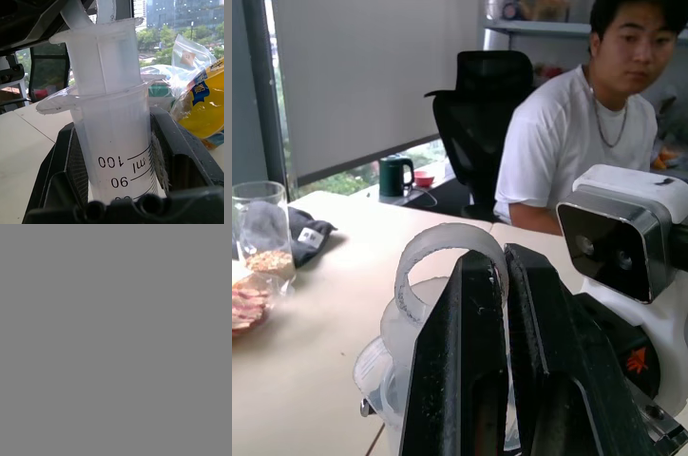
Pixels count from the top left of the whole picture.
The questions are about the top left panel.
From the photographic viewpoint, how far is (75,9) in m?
0.063

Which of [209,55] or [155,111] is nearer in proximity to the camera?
[155,111]

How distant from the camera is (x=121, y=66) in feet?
0.223

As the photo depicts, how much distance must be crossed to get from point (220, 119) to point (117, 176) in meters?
0.242

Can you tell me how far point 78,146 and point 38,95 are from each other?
1.010 meters

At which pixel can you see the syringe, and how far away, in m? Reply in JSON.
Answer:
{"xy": [111, 140], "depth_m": 0.075}

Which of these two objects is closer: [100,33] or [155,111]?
[100,33]

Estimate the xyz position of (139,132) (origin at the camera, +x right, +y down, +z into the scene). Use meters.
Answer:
(0.011, 0.008, 0.077)

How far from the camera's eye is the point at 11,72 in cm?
10.6

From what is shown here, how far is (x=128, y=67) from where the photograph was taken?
69 mm

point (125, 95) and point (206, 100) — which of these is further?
point (206, 100)

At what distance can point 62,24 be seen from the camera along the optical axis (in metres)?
0.068

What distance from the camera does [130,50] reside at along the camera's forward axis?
0.069m

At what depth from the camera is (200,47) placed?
356 millimetres

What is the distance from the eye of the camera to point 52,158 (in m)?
0.067

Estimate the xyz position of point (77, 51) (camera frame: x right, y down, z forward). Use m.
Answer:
(-0.012, -0.022, 0.066)

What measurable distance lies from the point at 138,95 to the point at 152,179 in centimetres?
4.2
